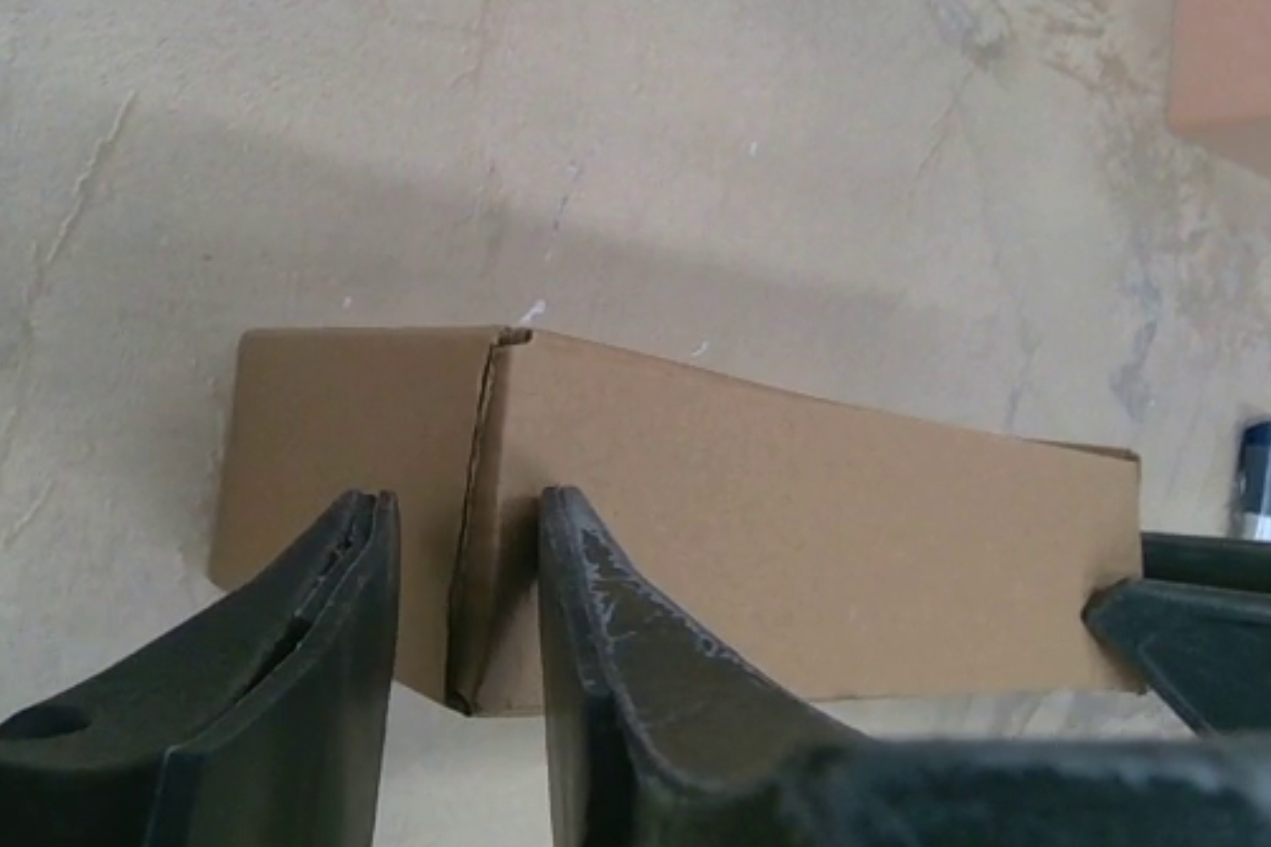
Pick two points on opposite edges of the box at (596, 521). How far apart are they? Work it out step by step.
True size ≈ 19.9 cm
Opposite edges: (216, 521), (1137, 521)
Size in the image = 1137 - 216 = 921 px
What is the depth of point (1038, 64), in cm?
38.3
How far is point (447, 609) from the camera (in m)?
0.151
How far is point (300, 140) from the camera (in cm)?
22.6
